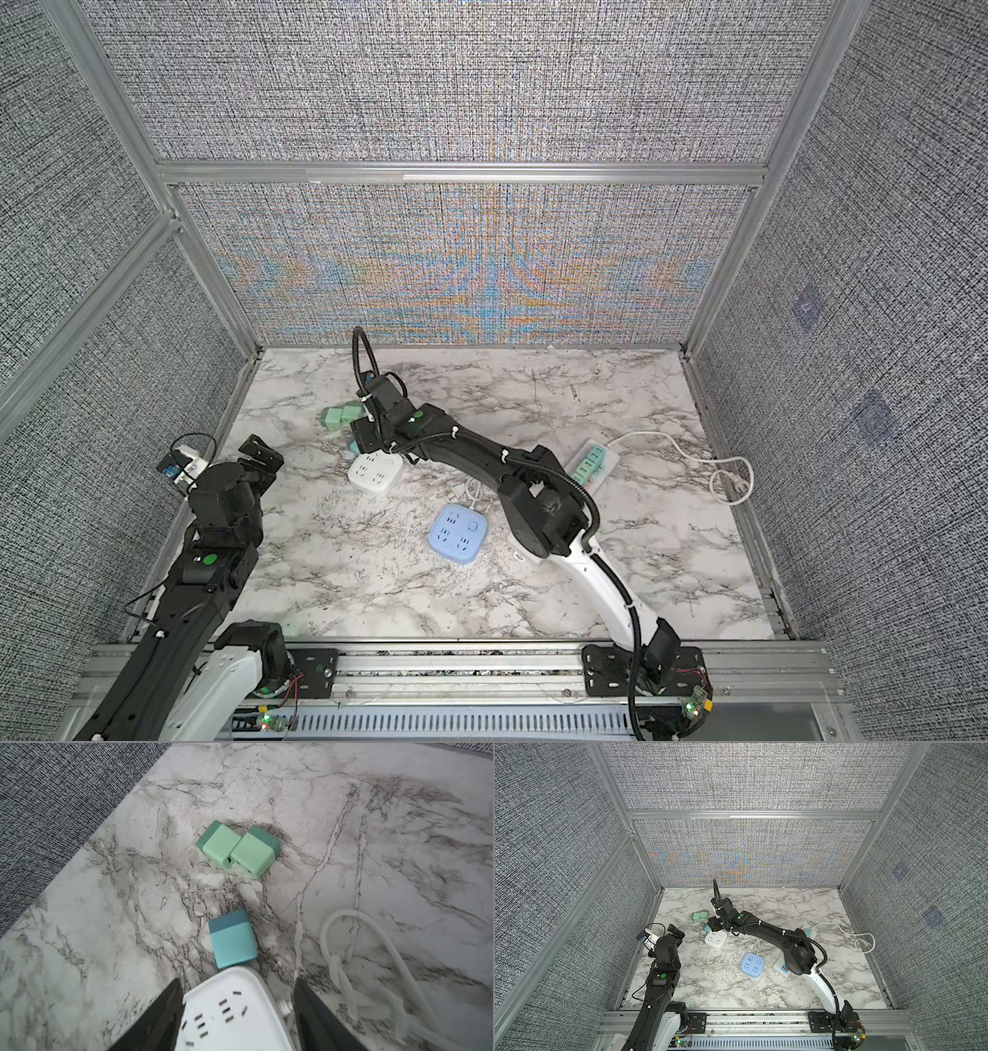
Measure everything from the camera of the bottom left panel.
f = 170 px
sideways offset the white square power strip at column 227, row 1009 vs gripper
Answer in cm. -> 1.2 cm left.
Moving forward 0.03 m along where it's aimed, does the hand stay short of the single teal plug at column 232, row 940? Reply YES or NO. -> YES.
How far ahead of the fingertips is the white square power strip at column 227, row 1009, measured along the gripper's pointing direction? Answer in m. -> About 0.026 m.
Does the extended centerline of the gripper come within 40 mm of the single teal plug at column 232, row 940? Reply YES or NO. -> YES.
